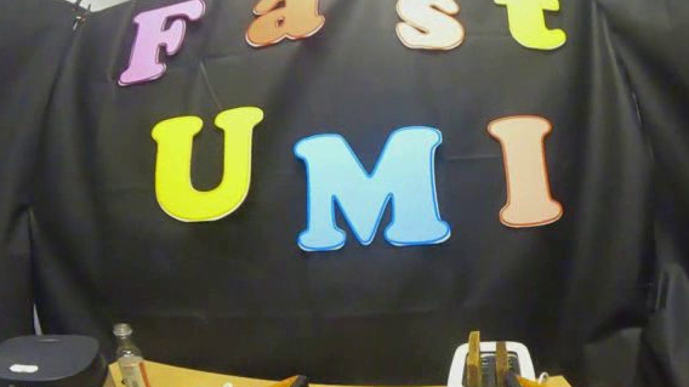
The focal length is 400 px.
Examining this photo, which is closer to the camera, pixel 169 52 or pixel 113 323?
pixel 113 323

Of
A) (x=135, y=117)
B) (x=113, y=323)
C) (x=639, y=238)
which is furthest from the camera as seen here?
(x=135, y=117)

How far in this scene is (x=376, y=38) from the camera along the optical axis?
3.412 ft

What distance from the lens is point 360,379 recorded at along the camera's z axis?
0.902 metres

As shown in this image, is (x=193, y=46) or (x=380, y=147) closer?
(x=380, y=147)

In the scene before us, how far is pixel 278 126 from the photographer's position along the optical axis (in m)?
1.018

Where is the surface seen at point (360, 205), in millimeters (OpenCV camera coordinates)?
(40, 34, 963)

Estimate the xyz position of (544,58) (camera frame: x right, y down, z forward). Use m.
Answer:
(0.573, -0.471, 0.980)

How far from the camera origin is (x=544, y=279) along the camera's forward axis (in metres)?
0.889

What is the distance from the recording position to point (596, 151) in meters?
0.888

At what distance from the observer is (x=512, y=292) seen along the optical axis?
89.3 cm

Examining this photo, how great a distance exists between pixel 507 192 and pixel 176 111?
0.973 metres

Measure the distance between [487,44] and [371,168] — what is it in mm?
546

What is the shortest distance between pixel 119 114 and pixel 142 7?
1.748ft

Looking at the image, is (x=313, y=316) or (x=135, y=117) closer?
(x=313, y=316)

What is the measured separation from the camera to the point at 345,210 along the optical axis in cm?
96.6

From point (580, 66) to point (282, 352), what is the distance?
127.1 cm

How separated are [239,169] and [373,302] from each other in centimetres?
51.8

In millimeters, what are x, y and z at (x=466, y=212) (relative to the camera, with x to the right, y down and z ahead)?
(304, 54, 933)

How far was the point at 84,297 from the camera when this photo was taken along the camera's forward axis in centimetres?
98.0

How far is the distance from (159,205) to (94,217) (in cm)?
26.8

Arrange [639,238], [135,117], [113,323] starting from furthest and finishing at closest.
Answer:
[135,117] > [113,323] > [639,238]

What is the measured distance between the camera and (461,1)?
3.430 ft
